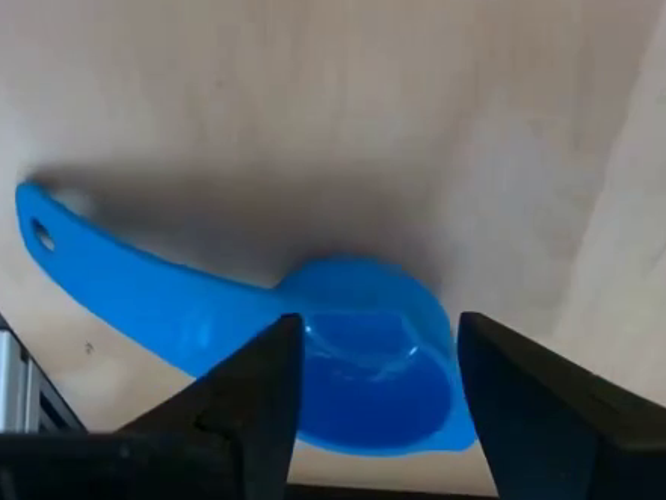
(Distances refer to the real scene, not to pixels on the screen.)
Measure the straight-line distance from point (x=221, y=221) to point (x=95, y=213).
Just about 0.037 m.
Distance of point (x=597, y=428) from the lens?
I'd estimate 0.059 m.
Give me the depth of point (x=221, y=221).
Estimated at 0.133 m.
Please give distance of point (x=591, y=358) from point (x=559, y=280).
About 0.038 m.
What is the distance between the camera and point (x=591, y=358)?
Around 0.152 m.
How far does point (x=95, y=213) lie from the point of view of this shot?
About 0.137 m from the camera.
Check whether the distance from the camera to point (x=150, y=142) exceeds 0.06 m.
yes
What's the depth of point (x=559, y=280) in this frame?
I'd say 0.132 m.
